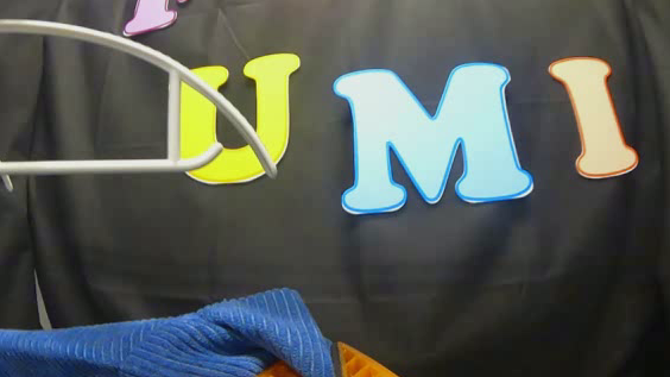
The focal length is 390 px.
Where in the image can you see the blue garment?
[61, 362]

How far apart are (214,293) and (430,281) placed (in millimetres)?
379

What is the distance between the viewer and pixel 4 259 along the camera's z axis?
0.64 meters

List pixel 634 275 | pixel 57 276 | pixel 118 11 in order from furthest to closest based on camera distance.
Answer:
pixel 118 11, pixel 57 276, pixel 634 275

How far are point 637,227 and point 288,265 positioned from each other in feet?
2.24

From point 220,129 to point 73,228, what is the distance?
436 mm

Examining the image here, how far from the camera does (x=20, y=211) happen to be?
0.71 m

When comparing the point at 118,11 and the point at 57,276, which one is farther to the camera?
the point at 118,11

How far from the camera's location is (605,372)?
1.818 ft

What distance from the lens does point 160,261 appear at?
67.0 cm

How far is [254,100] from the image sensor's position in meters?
0.73

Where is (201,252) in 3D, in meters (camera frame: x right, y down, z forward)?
(-0.244, 0.136, 0.663)

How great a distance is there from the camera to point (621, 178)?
59.3 cm

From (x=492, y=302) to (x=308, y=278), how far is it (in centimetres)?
32.1

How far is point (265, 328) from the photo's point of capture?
5.02 inches

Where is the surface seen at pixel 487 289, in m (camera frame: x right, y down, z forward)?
(0.261, 0.198, 0.597)

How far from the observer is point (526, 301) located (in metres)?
0.59

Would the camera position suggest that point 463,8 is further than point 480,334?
Yes
